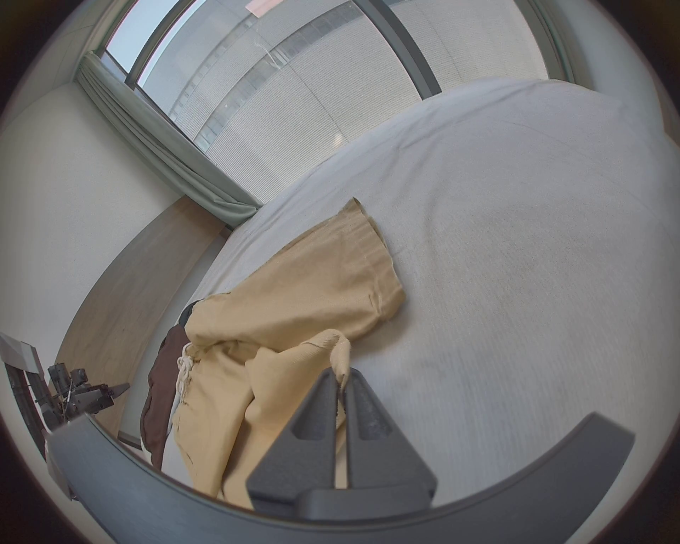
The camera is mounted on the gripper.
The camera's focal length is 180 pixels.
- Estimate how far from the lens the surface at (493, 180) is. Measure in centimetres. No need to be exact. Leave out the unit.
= 15
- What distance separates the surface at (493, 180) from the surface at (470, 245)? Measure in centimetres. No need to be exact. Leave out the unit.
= 10
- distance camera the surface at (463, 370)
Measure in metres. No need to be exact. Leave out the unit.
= 0.09
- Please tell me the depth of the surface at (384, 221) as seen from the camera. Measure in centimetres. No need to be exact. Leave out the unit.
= 22
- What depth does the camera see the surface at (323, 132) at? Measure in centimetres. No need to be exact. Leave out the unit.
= 92
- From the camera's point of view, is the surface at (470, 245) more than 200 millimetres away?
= No
